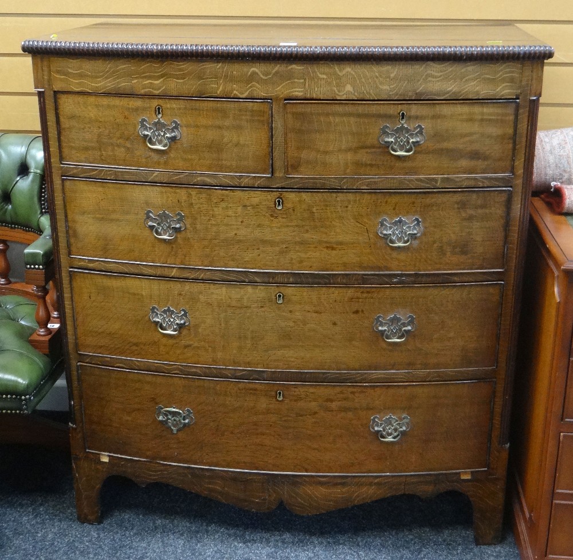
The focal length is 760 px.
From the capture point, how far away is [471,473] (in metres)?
2.32

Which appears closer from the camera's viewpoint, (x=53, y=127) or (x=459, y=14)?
(x=53, y=127)

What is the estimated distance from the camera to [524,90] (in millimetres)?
1931

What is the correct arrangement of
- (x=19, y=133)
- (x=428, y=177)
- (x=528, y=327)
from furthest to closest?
(x=19, y=133), (x=528, y=327), (x=428, y=177)

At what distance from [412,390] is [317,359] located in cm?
30

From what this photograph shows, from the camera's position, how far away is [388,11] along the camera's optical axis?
2.59 m

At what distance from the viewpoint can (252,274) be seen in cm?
211

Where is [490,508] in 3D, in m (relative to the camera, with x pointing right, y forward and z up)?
(0.64, 2.39, -0.72)

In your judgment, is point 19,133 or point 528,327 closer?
point 528,327

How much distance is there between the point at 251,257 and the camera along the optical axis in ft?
6.88

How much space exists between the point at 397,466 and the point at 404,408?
0.20 metres

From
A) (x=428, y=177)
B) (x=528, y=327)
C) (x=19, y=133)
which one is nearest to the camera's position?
(x=428, y=177)

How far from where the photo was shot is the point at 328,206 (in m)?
2.03

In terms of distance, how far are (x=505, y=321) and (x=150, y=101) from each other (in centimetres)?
115

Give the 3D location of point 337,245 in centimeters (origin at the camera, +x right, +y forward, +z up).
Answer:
(14, 207, 10)

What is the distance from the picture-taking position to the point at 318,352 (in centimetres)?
218

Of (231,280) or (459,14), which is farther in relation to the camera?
(459,14)

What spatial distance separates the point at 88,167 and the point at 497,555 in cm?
172

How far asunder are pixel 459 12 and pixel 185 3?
3.09ft

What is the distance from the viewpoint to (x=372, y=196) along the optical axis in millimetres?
2018

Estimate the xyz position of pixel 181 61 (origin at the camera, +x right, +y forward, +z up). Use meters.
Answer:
(-0.27, 1.93, 0.56)

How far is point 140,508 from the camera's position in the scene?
2.63 m

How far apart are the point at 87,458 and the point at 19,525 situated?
1.21 ft
